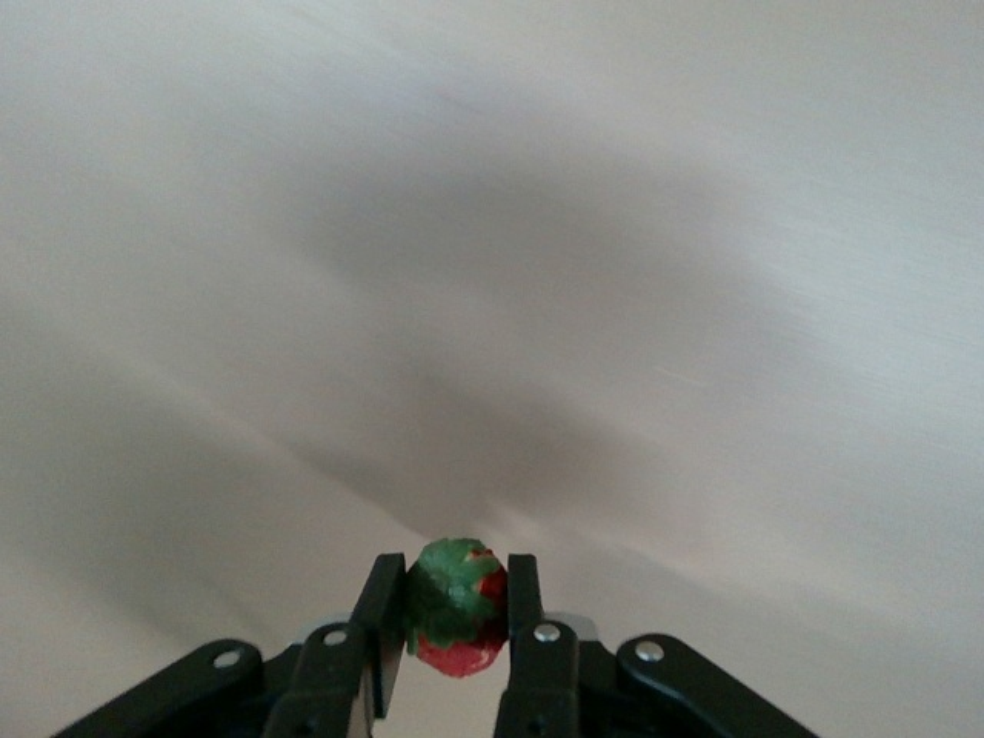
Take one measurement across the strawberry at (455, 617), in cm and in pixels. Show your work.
Real span ≈ 3.3 cm
Edge pixels: (455, 538), (455, 677)
Span in the image = 677 − 538 = 139 px
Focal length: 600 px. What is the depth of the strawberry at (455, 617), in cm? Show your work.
Depth = focal length × real span ÷ span in the image = 600 × 3.3 ÷ 139 = 14.2 cm
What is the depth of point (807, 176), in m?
0.15
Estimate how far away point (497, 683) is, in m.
0.21
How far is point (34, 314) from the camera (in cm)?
23.4
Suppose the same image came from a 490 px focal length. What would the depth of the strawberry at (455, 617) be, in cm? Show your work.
Depth = focal length × real span ÷ span in the image = 490 × 3.3 ÷ 139 = 11.6 cm
